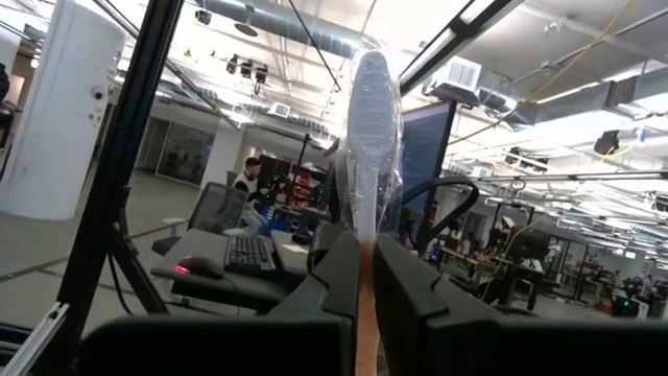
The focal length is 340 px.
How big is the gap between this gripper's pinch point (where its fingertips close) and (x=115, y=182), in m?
0.504

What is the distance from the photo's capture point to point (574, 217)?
4652 mm

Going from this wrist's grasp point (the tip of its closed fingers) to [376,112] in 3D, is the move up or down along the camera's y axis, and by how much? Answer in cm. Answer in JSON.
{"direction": "up", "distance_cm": 4.4}

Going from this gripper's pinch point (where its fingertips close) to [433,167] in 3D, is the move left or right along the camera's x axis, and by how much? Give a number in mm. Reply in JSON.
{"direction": "right", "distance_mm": 242}

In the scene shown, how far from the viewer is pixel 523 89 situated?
3436mm

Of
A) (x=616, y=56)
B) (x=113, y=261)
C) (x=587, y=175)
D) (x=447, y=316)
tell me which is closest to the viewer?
(x=447, y=316)

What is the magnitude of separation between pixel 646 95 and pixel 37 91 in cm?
519.4

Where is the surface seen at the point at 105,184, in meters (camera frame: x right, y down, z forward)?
(-0.331, -0.007, 0.486)

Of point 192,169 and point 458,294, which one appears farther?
point 192,169

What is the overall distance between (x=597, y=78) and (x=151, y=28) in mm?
3701

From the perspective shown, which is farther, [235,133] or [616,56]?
[235,133]

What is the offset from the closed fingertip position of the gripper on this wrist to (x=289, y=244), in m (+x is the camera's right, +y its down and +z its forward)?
(-0.179, 0.192, 1.173)

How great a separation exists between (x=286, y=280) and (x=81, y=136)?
3.350m

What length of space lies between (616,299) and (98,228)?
5882 millimetres

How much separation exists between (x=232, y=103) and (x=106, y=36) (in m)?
1.600

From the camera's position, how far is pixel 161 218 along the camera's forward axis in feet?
11.986

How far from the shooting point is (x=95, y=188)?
48.5 cm

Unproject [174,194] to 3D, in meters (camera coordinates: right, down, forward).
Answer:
(-2.059, 0.072, 4.357)

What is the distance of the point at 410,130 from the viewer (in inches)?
38.78

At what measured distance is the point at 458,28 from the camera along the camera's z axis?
1858 mm

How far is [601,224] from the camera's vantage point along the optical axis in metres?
4.651

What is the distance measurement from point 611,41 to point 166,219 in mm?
4300

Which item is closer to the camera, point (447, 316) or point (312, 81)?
point (447, 316)

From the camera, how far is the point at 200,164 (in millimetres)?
4518

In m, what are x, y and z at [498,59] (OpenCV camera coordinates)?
(1.556, -1.233, 3.185)

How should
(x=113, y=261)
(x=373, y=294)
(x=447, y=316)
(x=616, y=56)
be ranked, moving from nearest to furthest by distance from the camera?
(x=447, y=316)
(x=373, y=294)
(x=113, y=261)
(x=616, y=56)

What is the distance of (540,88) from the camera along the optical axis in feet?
10.878
